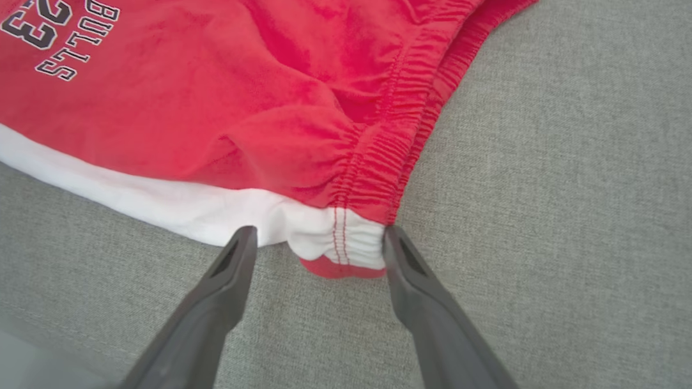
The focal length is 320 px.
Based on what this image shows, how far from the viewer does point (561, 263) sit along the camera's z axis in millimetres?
128

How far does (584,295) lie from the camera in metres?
0.125

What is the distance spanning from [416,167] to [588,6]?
0.448 feet

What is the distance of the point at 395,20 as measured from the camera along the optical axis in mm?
143

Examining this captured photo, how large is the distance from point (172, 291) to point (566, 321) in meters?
0.167

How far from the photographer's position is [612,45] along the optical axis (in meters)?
0.160

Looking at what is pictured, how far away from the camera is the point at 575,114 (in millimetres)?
146

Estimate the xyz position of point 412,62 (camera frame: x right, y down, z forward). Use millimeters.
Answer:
(27, -54, 131)

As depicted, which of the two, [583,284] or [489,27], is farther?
[489,27]

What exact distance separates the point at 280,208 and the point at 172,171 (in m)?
0.061

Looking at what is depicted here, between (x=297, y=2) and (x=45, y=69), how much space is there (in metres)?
0.153

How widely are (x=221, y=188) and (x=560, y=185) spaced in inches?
5.78

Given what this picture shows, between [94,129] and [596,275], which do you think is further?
[94,129]

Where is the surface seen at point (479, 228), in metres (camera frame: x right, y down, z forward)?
(0.055, 0.014, 0.133)

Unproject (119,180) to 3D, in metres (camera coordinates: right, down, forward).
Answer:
(-0.111, -0.007, 0.146)

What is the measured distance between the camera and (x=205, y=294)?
0.076 metres

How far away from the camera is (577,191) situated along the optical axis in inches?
5.32

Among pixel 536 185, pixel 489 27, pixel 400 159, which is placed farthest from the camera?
pixel 489 27

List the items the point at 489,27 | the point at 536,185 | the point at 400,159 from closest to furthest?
1. the point at 400,159
2. the point at 536,185
3. the point at 489,27

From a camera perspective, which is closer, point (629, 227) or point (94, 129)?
point (629, 227)

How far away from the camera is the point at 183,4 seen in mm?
175

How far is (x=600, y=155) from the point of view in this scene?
0.139 m

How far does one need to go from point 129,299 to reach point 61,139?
0.306 ft
